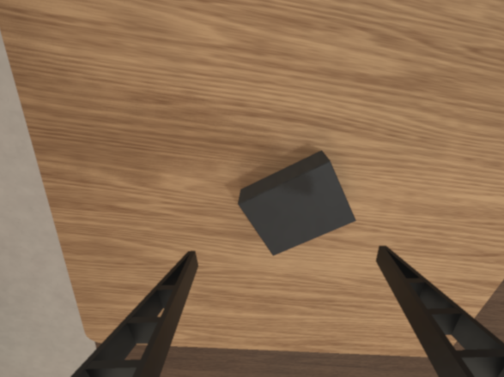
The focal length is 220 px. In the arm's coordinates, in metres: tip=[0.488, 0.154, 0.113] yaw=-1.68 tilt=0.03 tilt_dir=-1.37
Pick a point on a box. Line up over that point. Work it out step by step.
Box: pixel (296, 204)
Going straight down, the gripper lands at: (280, 202)
Offset right in the picture ≈ 0.012 m
Offset up in the picture ≈ -0.002 m
Picture right, in the arm's axes = (cos(yaw), sin(yaw)) = (cos(-1.68), sin(-1.68)) = (-0.109, -0.994)
Picture up, in the arm's axes = (-sin(yaw), cos(yaw)) = (0.994, -0.109)
Move = offset right × picture right + offset up × picture up = 0.012 × (-0.109, -0.994) + (-0.002) × (0.994, -0.109) = (-0.003, -0.012) m
New position = tip + move = (0.488, 0.154) + (-0.003, -0.012) = (0.485, 0.142) m
Distance to move = √((-0.003)² + (-0.012)²) = 0.012 m
Lined up to begin with (within 0.02 m)? 0.012 < 0.02, so yes
